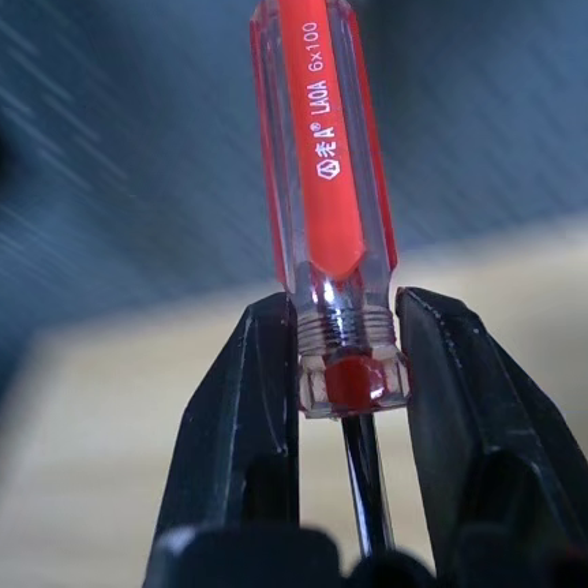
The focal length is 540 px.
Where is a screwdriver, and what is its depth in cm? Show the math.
Pixel: (336, 257)
Endpoints: (277, 274), (395, 257)
Apparent size = √((395 − 277)² + (274 − 257)²) = 119 px
Real size ≈ 2.4 cm
Depth = focal length × real size / apparent size = 540 × 2.4 / 119 = 10.9 cm
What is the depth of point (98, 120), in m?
0.272
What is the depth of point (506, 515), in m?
0.065
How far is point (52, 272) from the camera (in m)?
0.365
